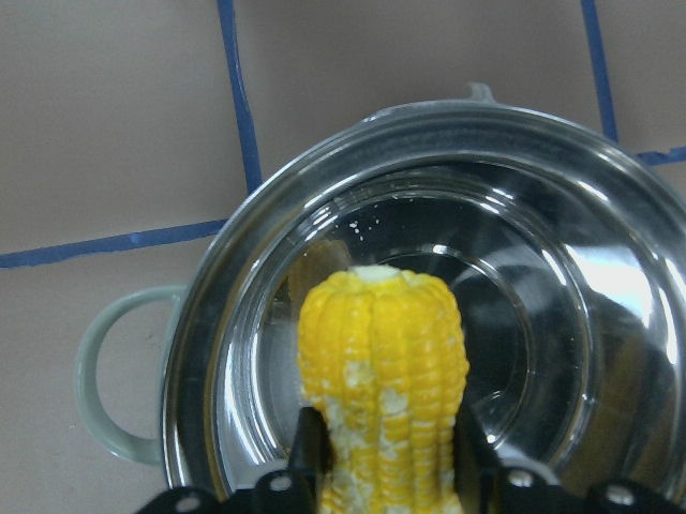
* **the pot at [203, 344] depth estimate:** 7.6 in
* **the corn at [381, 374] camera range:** 5.7 in
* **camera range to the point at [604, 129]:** 13.1 in
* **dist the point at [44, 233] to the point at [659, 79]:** 16.3 in
